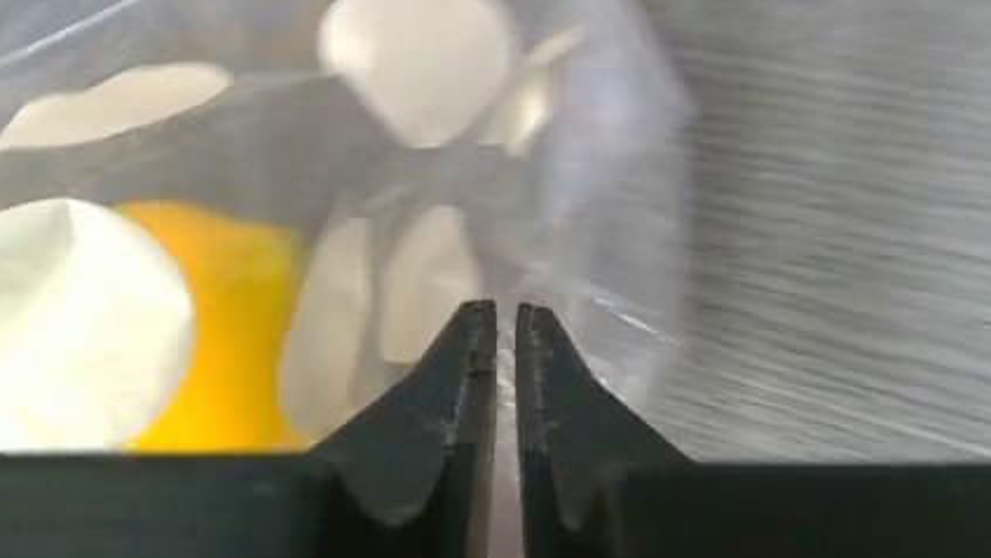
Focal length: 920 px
Query: Fingertips: closer than 4 cm to the orange fruit seen at [216, 411]?
A) No B) Yes
Result: A)
